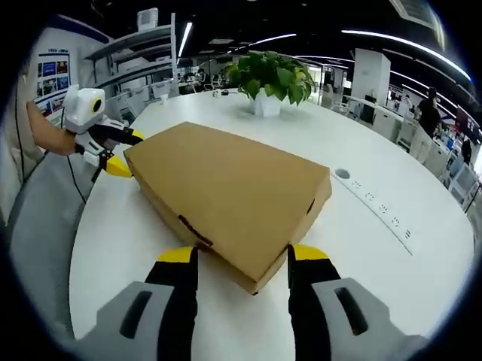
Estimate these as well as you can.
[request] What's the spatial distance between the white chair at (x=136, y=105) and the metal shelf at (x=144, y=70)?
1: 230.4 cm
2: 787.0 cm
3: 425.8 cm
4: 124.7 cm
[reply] 4
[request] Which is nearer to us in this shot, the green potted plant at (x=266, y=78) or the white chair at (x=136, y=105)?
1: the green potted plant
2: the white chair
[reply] 1
